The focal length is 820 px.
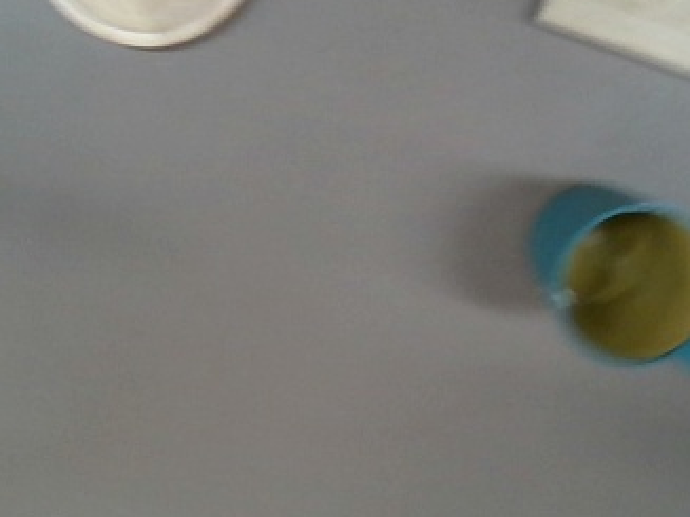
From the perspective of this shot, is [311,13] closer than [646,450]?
Yes

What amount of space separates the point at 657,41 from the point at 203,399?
348 millimetres

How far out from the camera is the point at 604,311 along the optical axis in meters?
0.478

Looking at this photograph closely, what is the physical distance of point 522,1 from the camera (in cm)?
46.3

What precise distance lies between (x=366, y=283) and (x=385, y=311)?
21 millimetres

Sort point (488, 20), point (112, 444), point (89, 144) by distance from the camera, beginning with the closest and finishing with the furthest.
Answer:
point (488, 20) → point (89, 144) → point (112, 444)

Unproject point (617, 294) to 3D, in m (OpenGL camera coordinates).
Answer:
(0.162, -0.021, -0.484)

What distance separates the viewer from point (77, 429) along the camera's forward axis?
0.539 m

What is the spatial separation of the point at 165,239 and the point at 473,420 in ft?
0.739

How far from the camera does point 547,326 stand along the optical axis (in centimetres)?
50.4

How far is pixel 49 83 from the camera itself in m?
0.489

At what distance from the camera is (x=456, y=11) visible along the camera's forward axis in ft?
1.529

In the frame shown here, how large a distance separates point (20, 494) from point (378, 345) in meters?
0.266

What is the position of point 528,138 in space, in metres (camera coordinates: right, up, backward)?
(0.108, 0.071, -0.479)

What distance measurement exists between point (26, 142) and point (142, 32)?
101mm

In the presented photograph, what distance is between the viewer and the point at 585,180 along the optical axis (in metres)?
0.483

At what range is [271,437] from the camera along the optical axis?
20.95 inches

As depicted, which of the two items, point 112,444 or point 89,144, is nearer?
point 89,144

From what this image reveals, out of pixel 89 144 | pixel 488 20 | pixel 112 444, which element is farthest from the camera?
pixel 112 444

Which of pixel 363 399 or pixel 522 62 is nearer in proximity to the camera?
pixel 522 62

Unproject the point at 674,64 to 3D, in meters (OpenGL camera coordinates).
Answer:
(0.184, 0.109, -0.453)

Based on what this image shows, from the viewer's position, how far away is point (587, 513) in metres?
0.531

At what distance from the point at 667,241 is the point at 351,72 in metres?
0.204
